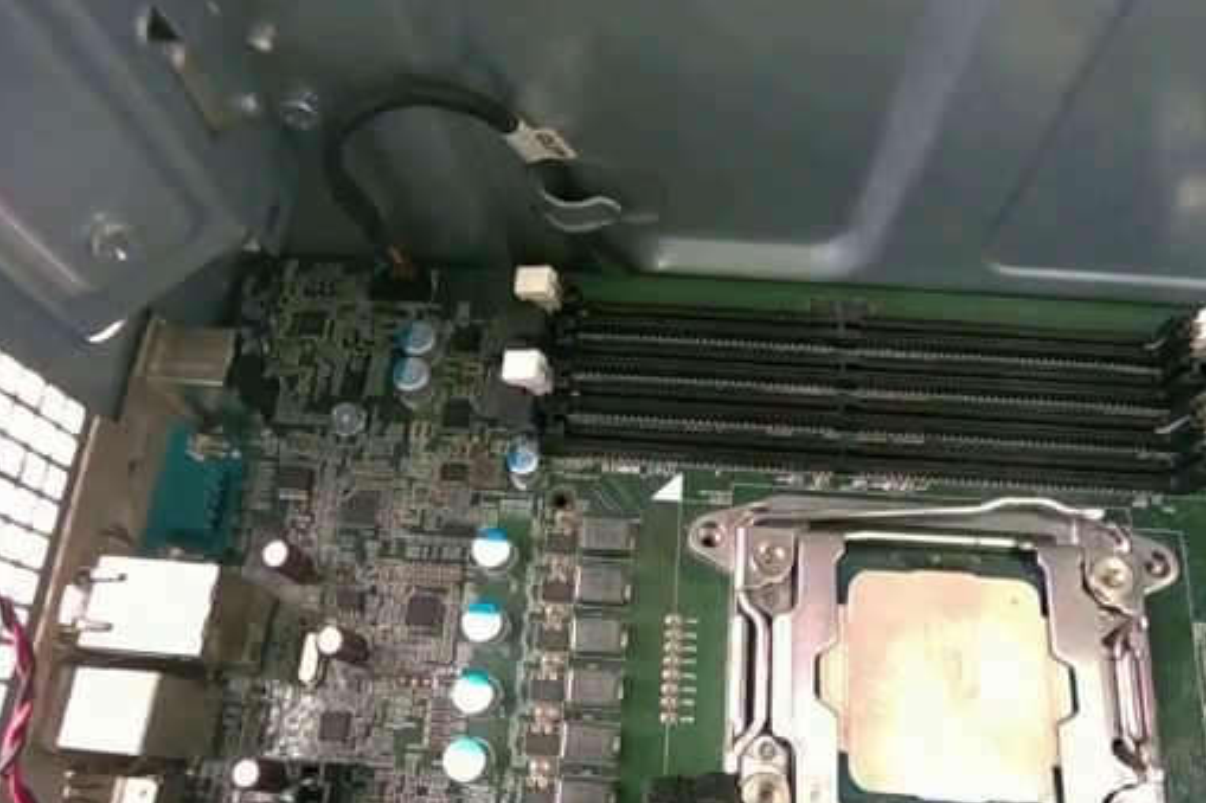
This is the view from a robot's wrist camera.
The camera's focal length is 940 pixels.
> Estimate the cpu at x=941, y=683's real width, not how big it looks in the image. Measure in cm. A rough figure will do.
The true width of the cpu at x=941, y=683 is 5cm.
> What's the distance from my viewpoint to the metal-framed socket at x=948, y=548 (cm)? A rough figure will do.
The camera sees the metal-framed socket at x=948, y=548 at a depth of 19cm.
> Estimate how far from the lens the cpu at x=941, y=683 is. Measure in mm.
The z-distance from the camera to the cpu at x=941, y=683 is 181mm.
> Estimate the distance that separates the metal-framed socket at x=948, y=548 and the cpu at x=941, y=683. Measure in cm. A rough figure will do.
The real-world distance between the metal-framed socket at x=948, y=548 and the cpu at x=941, y=683 is approximately 3cm.
